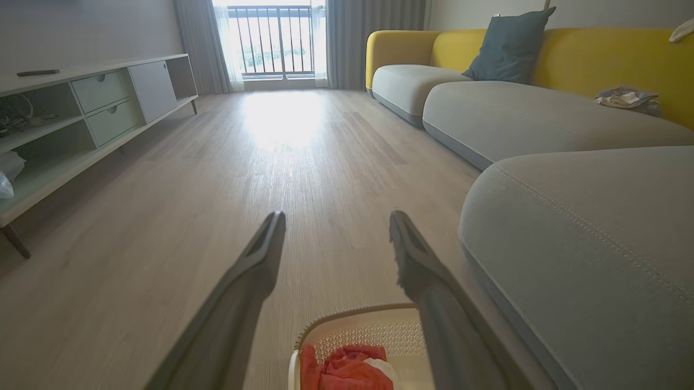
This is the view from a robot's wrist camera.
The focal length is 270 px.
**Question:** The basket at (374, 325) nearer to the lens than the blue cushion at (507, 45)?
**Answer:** yes

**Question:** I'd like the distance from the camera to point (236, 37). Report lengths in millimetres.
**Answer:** approx. 2834 millimetres

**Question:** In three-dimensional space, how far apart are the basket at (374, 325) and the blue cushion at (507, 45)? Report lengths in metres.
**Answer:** approx. 1.68 metres

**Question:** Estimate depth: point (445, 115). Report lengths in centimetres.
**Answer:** approx. 142 centimetres

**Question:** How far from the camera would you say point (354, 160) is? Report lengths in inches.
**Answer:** approx. 54 inches

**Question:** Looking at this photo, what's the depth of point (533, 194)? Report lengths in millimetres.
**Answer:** approx. 491 millimetres

